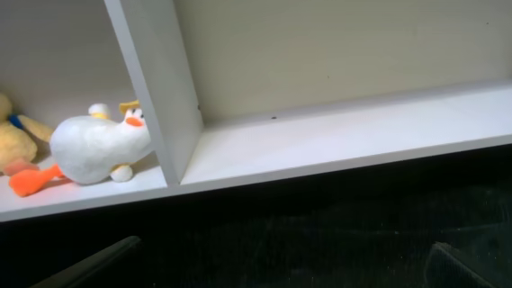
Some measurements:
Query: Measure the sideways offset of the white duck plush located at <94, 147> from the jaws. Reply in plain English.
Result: Probably 19.8 cm to the left.
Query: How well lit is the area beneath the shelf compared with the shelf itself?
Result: The area beneath the shelf is very dark, whereas the shelf is well lit.
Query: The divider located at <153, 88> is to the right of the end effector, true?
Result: Nope.
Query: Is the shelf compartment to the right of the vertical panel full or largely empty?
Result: The right compartment is largely empty.
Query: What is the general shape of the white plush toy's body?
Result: Rounded and plump
